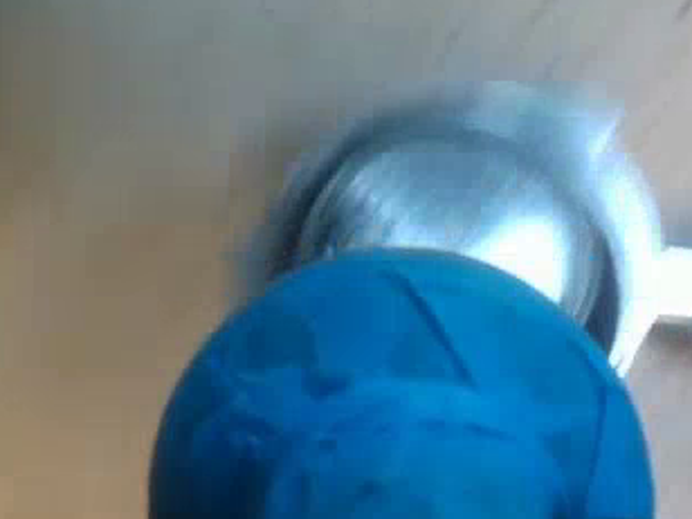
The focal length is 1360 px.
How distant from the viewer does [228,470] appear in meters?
0.12

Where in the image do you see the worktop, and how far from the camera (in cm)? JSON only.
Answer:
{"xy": [23, 342], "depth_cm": 23.2}

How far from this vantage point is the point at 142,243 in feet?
0.77

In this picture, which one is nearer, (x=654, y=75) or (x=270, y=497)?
(x=270, y=497)

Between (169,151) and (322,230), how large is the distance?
3.4cm

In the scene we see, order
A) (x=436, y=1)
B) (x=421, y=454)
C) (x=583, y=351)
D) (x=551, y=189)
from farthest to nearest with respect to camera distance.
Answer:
(x=436, y=1)
(x=551, y=189)
(x=583, y=351)
(x=421, y=454)

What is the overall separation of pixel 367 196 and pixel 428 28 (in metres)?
0.04

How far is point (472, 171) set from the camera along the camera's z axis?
21.9 cm

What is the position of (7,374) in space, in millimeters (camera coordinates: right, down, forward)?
(-57, 20, 231)

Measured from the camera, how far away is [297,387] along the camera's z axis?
0.391ft

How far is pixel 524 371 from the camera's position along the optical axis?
12.2 cm

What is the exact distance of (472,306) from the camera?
0.410 ft

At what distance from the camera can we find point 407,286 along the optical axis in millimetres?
126

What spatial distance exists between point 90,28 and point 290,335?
124mm

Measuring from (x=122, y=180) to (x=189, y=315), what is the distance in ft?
0.08

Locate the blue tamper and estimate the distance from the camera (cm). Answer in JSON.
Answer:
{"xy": [394, 432], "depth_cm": 10.8}

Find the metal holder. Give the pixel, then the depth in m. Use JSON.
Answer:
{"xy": [472, 196], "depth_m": 0.219}

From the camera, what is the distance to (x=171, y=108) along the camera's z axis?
0.23 meters

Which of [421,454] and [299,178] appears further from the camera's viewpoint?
[299,178]

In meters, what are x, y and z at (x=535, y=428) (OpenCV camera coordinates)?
(0.017, 0.015, 0.118)
